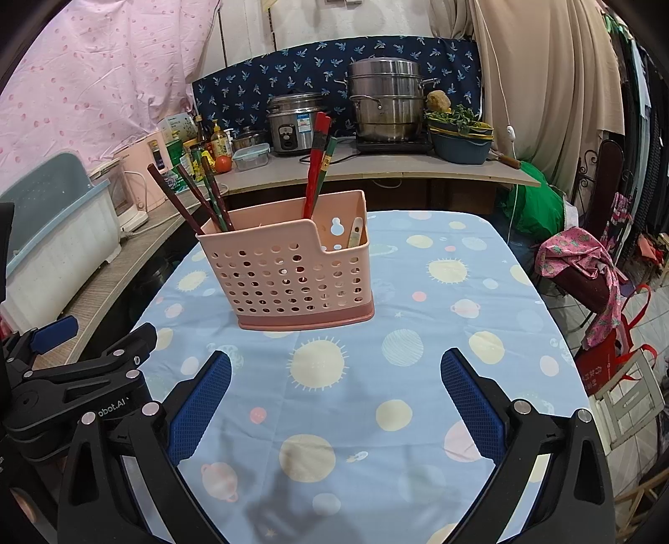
Depth reading at the point at (445, 269), in inches?
In this image, the depth of the point at (445, 269) is roughly 14.8 inches.

What's the spatial distance between the pale utensil at (355, 234) and the point at (440, 156), in inches?
Straight-line distance, the pale utensil at (355, 234) to the point at (440, 156): 27.5 inches.

Please tell me the depth of the point at (216, 428) as seen from the camera. (in inches)
Judging by eye, the point at (216, 428) is 8.9 inches from the camera.

How far does the pale utensil at (355, 234) lie from the point of view of this shot, in inches?
The distance from the camera to the pale utensil at (355, 234) is 11.9 inches.

How far off is the point at (234, 266) from whoever took this picture, in inches?
The z-distance from the camera to the point at (234, 266) is 10.7 inches.

Camera distance of the point at (440, 156), in inches?
Measured from the camera, the point at (440, 156) is 30.6 inches away.

